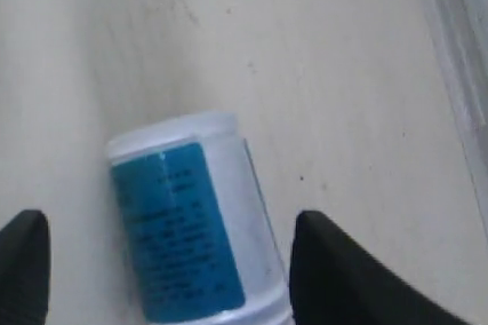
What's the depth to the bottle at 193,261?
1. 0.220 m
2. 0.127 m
2.
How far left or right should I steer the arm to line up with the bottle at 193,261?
Right by 0.004 m
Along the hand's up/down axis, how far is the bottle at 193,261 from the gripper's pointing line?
Down by 0.007 m
